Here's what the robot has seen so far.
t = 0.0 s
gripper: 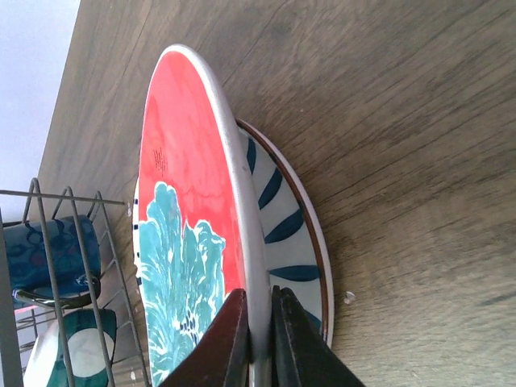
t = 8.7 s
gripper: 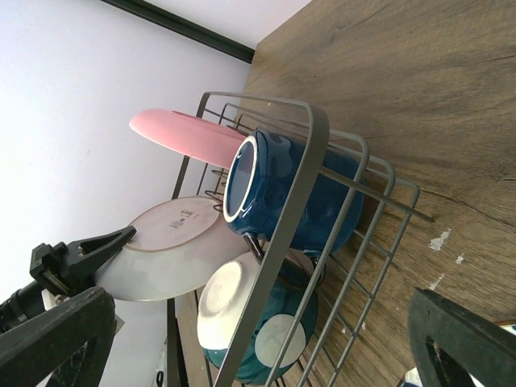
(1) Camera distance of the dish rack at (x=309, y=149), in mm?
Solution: Roughly 139mm from the viewpoint.
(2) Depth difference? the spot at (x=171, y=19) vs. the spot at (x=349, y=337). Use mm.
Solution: By about 461mm.
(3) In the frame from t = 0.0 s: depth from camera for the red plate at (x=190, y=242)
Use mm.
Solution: The red plate at (x=190, y=242) sits about 184mm away.
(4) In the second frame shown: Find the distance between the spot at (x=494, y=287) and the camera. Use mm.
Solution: 161mm, roughly.
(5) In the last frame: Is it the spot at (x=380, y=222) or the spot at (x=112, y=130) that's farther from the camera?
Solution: It would be the spot at (x=112, y=130).
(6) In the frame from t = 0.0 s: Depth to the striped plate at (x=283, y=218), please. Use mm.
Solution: Maybe 159mm.
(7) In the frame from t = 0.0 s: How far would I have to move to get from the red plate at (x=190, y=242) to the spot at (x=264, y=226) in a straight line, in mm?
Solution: Just about 47mm.
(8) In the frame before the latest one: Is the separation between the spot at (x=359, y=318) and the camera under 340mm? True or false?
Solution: true
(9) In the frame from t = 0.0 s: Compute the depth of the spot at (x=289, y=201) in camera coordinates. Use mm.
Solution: About 156mm from the camera.
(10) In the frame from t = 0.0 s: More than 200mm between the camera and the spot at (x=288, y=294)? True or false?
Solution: false
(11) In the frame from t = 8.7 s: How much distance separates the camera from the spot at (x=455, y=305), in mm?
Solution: Depth: 79mm.
